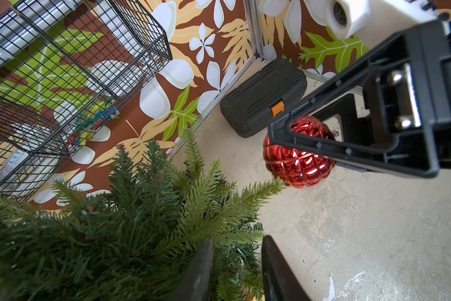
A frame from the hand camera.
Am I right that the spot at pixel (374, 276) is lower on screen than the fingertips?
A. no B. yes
B. yes
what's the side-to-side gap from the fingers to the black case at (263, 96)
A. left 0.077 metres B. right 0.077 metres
B. right 0.077 metres
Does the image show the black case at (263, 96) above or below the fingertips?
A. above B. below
A. above
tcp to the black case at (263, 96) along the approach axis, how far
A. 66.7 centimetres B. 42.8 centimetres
B. 42.8 centimetres
